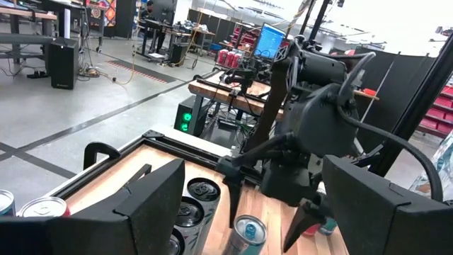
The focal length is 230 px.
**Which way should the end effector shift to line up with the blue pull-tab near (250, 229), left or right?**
right

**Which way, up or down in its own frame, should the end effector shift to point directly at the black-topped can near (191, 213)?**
down

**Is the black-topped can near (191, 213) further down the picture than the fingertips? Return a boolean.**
True

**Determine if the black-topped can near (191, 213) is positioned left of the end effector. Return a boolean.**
True

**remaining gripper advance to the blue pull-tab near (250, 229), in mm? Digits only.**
169

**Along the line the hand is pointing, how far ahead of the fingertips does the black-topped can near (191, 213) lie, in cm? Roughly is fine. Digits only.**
15

